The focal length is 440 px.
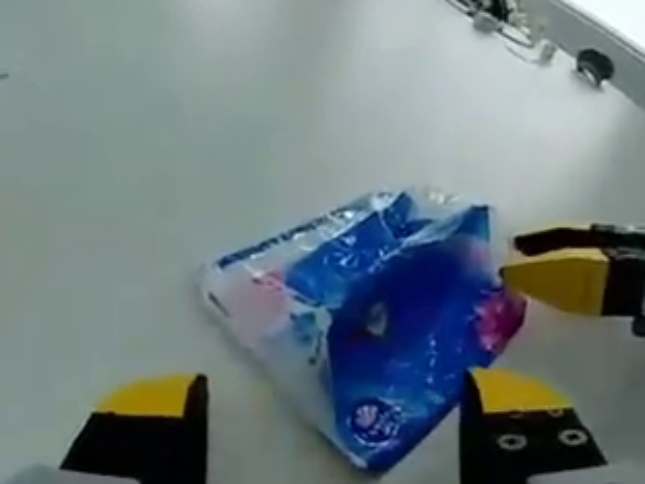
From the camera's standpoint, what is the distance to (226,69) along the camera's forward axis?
12.37 inches

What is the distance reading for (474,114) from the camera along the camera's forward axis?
16.66 inches

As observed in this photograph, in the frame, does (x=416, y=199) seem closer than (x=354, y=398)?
No

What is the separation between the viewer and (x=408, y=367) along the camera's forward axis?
6.70 inches

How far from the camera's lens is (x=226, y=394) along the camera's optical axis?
0.148 m

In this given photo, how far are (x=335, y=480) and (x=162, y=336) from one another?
0.082 m

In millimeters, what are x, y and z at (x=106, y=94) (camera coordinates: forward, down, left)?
(243, -90, 140)

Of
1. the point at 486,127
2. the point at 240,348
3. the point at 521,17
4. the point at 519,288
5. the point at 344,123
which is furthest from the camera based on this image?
the point at 521,17

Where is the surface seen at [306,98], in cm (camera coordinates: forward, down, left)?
(32.1, -10.9, 1.2)

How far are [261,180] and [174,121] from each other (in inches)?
2.74

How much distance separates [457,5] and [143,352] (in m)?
1.175

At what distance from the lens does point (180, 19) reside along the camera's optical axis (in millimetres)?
360

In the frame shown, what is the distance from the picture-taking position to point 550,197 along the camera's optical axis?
34.5cm

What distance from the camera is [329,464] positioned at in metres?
0.140

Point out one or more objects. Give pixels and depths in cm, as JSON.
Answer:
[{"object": "white table", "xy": [34, 170], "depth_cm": 18.1}]

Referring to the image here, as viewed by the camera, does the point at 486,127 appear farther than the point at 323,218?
Yes

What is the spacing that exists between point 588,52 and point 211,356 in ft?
4.314

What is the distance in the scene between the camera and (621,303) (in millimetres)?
166
